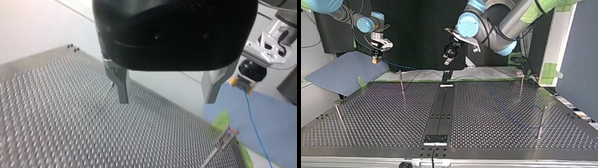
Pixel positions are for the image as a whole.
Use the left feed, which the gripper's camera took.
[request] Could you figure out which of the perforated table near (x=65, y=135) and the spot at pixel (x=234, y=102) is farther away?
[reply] spot at pixel (x=234, y=102)
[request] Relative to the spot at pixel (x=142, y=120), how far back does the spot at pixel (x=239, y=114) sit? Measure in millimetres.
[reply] 529
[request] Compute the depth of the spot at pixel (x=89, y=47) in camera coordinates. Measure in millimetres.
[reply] 1434
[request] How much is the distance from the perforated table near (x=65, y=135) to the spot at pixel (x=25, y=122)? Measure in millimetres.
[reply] 83
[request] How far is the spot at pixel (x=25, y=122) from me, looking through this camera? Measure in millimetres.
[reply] 462
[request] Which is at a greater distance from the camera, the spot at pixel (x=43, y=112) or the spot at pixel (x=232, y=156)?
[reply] spot at pixel (x=232, y=156)
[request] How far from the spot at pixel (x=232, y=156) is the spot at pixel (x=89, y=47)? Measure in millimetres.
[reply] 1051
